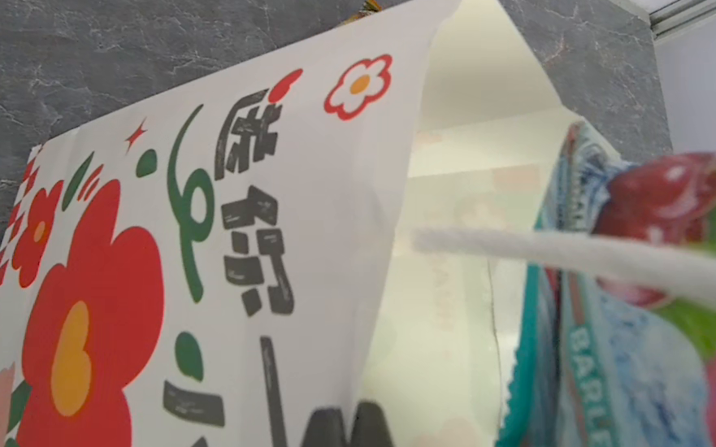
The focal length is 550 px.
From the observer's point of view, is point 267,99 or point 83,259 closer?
point 267,99

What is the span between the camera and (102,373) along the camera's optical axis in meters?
0.155

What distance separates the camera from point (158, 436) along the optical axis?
13.1 cm

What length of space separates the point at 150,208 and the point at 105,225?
0.032 metres

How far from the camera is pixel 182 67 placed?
38.1cm

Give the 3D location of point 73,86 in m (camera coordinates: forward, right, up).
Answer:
(0.337, -0.183, 0.083)

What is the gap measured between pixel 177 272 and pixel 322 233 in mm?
51

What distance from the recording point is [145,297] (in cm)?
14.9

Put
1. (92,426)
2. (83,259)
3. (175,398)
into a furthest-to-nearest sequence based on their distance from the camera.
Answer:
(83,259) → (92,426) → (175,398)

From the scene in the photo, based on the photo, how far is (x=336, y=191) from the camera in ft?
0.361

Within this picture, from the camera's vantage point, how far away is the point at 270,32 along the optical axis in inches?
16.83

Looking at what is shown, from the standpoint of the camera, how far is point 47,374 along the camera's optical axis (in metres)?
0.183

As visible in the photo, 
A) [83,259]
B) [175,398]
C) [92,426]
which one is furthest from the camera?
[83,259]

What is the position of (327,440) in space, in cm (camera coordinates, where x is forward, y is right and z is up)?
(9.0, -0.5, -3.0)

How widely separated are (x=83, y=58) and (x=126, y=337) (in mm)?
260

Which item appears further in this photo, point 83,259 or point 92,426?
point 83,259

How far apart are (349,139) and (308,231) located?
1.9 cm

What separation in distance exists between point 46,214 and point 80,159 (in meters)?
0.030

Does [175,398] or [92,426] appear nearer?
[175,398]

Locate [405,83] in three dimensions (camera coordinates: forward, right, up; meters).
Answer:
(0.111, 0.010, 0.028)

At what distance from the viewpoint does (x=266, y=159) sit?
128mm

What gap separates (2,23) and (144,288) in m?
0.269

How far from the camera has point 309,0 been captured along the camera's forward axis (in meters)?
0.454
